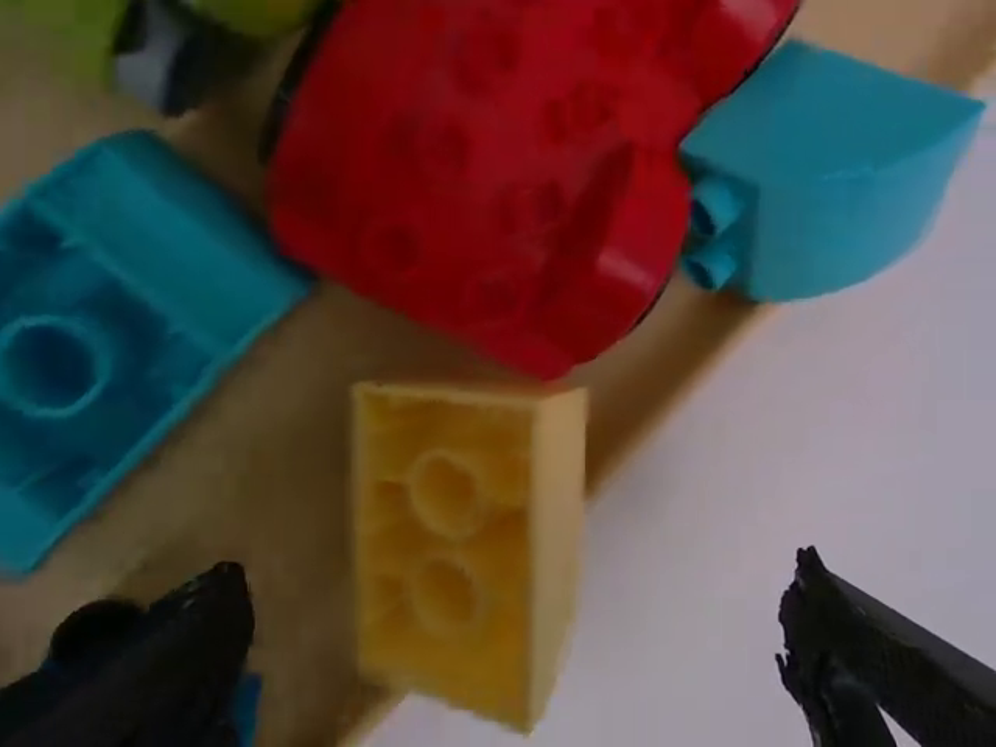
**Question:** How wide do my fingers need to spread to hold the small yellow block @ (453, 551)?
**Answer:** Looks like 36 millimetres.

**Question:** Report the depth value at the blue-green curved block @ (856, 173).
**Answer:** It's 89 millimetres away.

